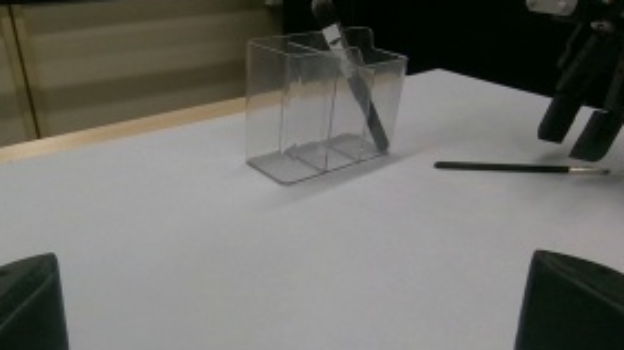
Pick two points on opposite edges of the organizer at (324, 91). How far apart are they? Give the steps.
True span ≈ 12.9 cm
Opposite edges: (246, 105), (397, 105)
Span in pixels = 397 - 246 = 151 px
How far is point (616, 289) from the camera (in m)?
0.079
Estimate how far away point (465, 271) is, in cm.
28.9
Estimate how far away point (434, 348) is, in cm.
23.5
